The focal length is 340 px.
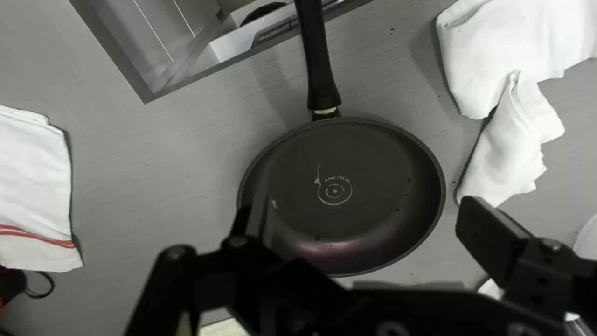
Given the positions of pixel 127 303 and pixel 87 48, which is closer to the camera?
pixel 87 48

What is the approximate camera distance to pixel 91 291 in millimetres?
742

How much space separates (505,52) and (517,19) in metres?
0.04

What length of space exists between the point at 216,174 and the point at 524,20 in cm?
47.7

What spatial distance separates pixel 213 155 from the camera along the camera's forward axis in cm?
54.2

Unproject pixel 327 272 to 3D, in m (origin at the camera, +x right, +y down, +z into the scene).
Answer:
(0.048, 0.185, 0.617)

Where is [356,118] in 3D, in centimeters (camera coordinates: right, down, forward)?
(7.2, -6.6, 44.2)

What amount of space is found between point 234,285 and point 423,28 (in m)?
0.43

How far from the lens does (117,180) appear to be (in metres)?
0.57

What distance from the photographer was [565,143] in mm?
526

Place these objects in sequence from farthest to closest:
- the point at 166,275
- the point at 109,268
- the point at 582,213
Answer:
the point at 109,268 → the point at 582,213 → the point at 166,275

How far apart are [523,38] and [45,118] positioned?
2.181ft

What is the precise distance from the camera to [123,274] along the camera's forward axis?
70.9 cm

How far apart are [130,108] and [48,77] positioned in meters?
0.11

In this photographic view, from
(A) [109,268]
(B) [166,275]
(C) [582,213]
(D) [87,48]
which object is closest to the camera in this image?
(B) [166,275]

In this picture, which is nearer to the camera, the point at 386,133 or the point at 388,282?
the point at 386,133

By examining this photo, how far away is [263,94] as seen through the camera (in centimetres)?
48.5

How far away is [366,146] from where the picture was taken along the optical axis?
0.52 meters

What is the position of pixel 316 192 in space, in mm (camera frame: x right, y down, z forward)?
(27, 39, 571)

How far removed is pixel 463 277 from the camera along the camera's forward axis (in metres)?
0.71

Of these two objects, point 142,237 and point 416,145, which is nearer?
point 416,145

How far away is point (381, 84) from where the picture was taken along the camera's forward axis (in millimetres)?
474

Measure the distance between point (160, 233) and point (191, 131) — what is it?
9.30 inches
